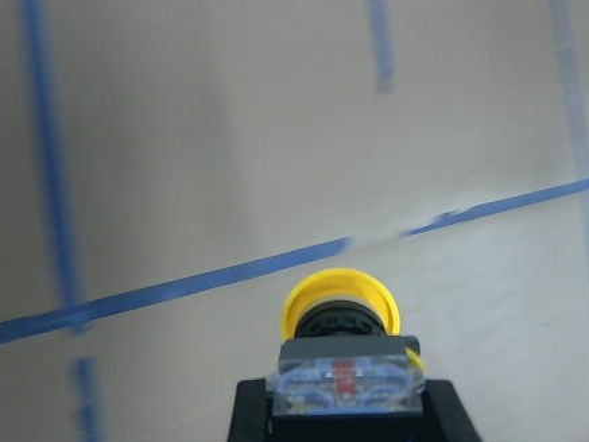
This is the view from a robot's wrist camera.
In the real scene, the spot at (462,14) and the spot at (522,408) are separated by 33.5 cm, point to point.
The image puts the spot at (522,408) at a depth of 53.0 cm.
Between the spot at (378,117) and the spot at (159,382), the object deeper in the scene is the spot at (378,117).
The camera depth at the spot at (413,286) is 46.5 cm.
